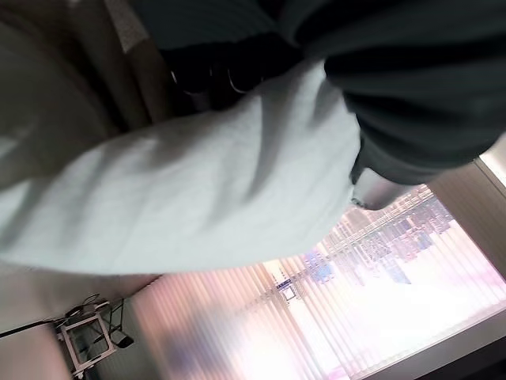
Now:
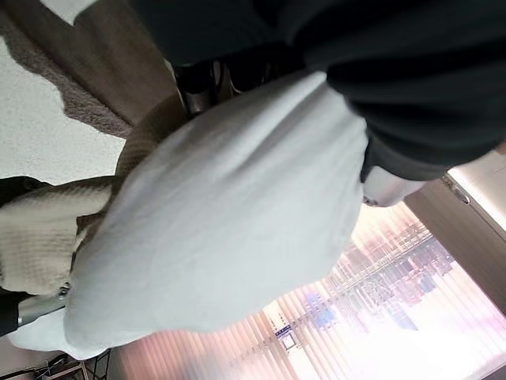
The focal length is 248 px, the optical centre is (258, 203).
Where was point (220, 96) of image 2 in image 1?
moved
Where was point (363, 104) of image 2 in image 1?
on the gripper
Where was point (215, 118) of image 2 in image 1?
moved
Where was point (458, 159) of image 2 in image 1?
on the gripper
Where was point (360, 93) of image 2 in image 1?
on the gripper
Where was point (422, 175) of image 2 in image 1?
on the gripper
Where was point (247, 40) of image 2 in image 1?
on the gripper
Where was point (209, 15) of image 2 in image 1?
on the gripper
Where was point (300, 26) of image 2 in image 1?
on the gripper
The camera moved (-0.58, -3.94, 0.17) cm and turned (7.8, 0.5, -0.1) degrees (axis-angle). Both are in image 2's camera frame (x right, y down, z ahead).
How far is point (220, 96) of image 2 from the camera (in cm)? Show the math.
Same point in image 1: it moved, so can't triangulate
Depth ≈ 11.0 cm
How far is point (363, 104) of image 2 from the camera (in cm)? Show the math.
Same point in image 1: it moves with the camera, so can't triangulate
Depth ≈ 7.4 cm
